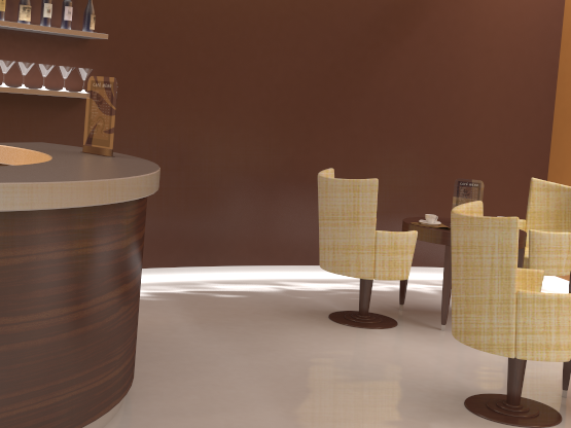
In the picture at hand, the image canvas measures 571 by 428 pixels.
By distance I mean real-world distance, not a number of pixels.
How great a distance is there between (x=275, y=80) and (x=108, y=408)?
402cm

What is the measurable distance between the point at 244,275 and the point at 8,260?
14.6 ft

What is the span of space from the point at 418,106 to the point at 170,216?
243cm

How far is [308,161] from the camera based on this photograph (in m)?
7.63

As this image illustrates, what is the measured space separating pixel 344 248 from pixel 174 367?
5.26 ft

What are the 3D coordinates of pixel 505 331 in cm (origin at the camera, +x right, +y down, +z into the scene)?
(103, 55, 435)

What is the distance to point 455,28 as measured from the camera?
7987 millimetres

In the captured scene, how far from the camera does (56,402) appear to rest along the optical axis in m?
3.54

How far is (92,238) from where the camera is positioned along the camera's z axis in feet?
11.8

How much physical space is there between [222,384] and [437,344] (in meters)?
1.77

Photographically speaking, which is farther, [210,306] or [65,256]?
[210,306]

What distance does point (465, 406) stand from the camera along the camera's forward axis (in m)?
4.70

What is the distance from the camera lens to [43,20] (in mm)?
6040

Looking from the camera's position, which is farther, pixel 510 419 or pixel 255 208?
pixel 255 208

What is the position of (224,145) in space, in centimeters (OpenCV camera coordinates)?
(-49, -55, 726)

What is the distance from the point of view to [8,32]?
19.8 feet

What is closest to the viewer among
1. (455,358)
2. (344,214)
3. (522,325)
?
(522,325)

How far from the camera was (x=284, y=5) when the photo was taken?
7330mm

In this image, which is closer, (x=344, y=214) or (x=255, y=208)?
(x=344, y=214)

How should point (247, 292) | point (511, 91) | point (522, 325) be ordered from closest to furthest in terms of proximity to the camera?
point (522, 325) → point (247, 292) → point (511, 91)

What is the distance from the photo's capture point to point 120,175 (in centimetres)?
376

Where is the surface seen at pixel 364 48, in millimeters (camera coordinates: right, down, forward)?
(674, -1404, 7699)

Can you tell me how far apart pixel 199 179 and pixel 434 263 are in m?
2.38
